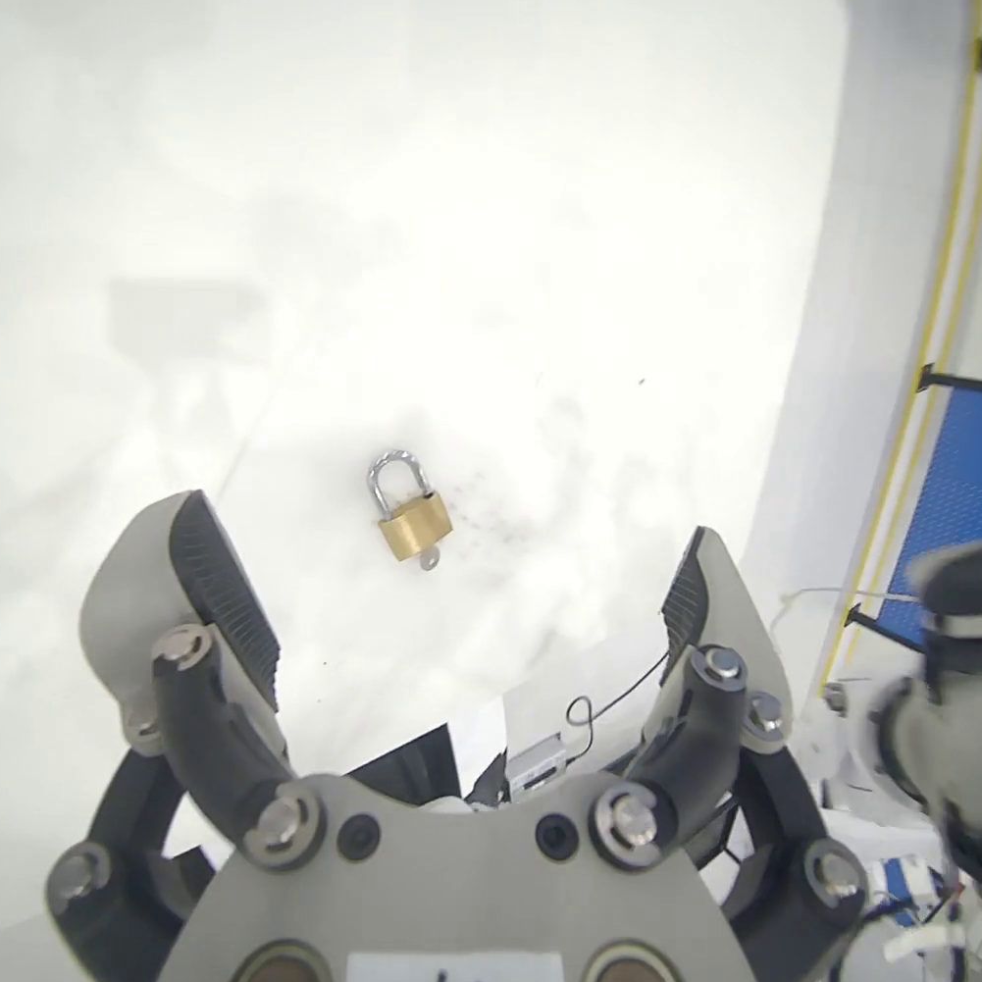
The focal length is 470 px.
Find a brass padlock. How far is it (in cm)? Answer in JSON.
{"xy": [420, 522], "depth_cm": 31.2}
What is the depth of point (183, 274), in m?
0.219
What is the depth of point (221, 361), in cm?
24.0
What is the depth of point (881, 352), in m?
2.039
